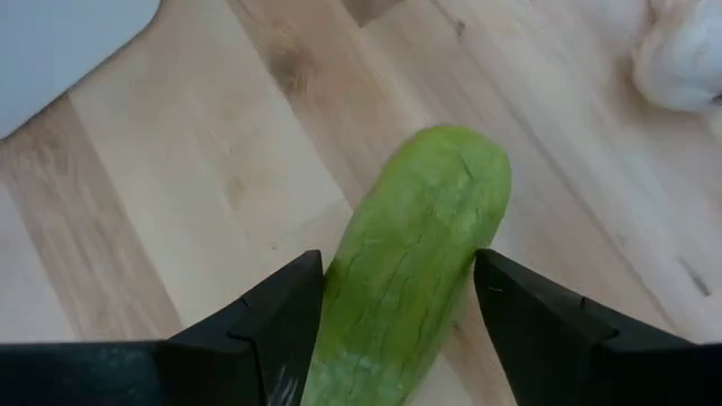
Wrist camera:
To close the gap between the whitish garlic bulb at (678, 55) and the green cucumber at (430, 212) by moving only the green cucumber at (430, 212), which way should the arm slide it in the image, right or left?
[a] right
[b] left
a
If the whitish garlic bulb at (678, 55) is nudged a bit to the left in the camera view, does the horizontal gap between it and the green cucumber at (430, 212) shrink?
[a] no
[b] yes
b
